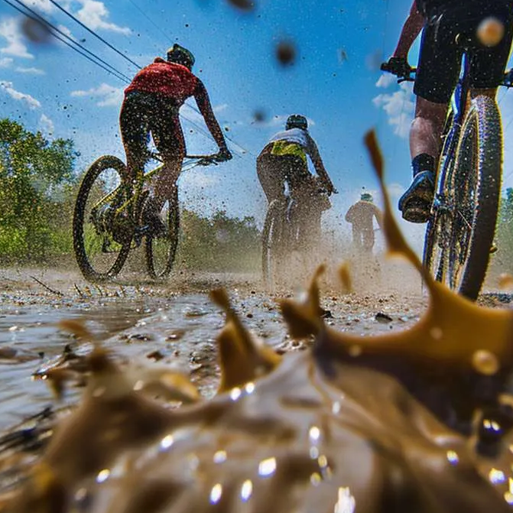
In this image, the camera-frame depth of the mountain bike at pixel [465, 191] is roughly 6.6 feet.
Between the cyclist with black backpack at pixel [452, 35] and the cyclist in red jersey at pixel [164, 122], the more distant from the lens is the cyclist in red jersey.
